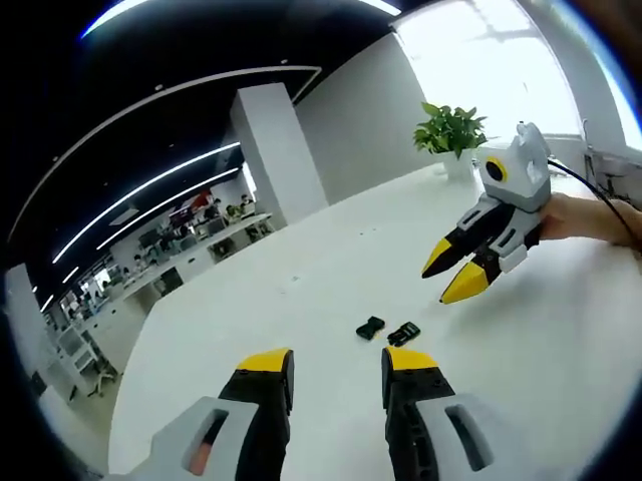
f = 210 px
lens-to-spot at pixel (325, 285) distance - 0.346 m
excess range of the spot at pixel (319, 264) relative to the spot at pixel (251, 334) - 0.153 m
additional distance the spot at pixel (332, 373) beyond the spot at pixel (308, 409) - 0.033 m
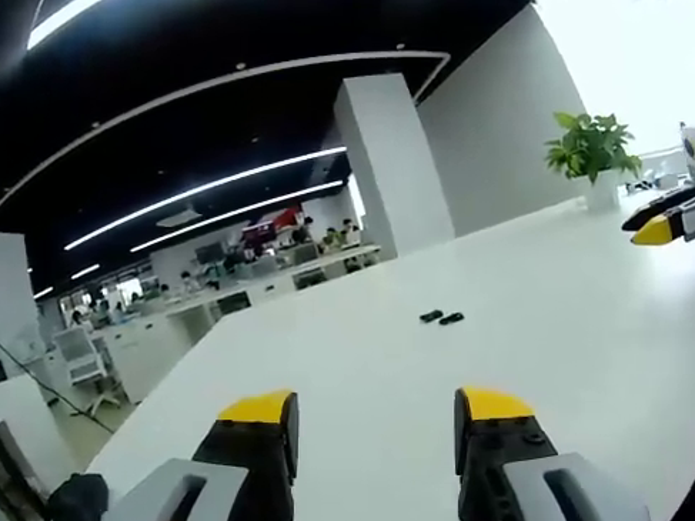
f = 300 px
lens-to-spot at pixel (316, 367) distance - 0.384 m
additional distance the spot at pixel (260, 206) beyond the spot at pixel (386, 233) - 2.006 m
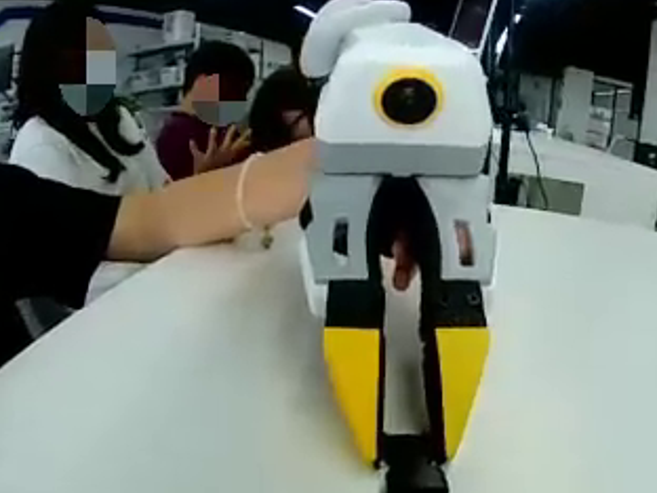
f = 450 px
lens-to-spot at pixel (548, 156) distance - 1.853 m
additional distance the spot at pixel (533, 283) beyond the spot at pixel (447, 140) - 0.160 m
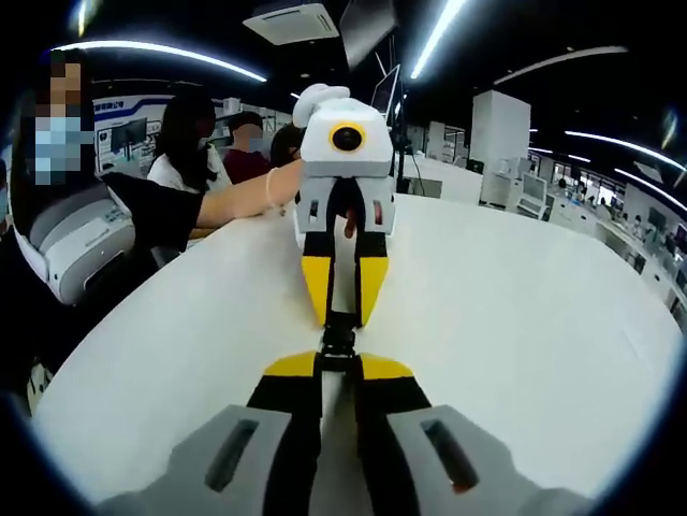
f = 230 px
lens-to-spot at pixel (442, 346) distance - 0.140 m
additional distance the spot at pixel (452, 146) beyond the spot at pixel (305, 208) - 4.395 m
